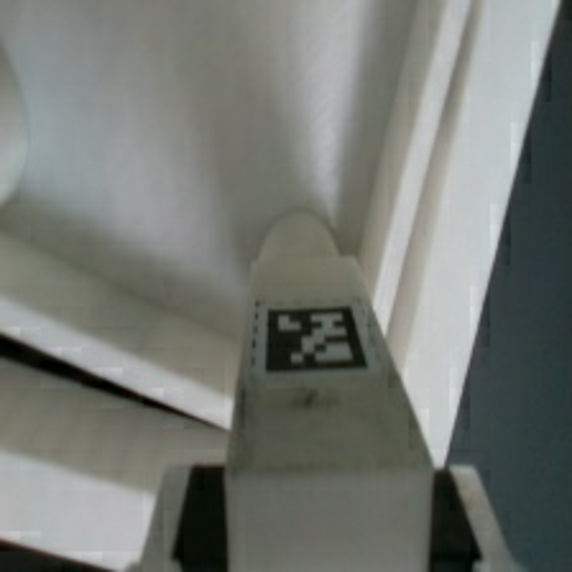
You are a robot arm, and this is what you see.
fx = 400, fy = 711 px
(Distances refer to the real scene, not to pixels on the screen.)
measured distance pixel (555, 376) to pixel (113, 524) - 17 centimetres
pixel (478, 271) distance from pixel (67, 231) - 14 centimetres
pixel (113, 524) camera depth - 14 centimetres
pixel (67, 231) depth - 14 centimetres
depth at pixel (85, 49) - 13 centimetres
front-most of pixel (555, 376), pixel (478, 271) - Pixel (478, 271)
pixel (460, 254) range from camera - 12 centimetres
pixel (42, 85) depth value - 13 centimetres
